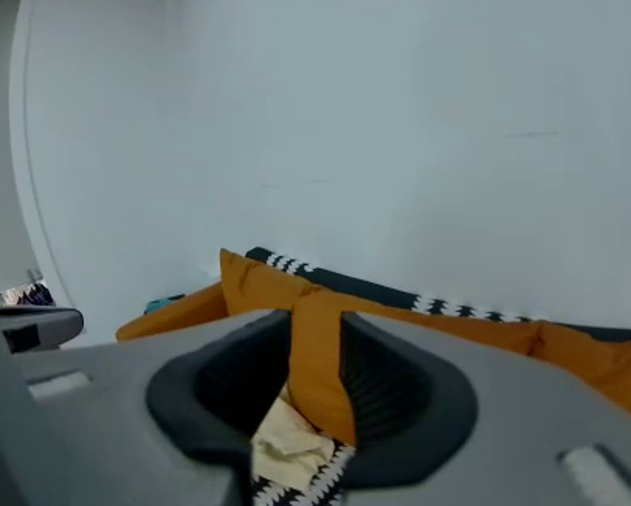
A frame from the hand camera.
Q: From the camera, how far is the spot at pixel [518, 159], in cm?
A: 30.9
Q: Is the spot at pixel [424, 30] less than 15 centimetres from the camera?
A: No.
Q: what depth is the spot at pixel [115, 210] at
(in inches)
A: 42.5
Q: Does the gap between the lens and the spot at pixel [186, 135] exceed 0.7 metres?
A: Yes.
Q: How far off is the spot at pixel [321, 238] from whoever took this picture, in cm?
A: 72.7
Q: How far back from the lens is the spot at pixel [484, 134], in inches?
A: 13.0
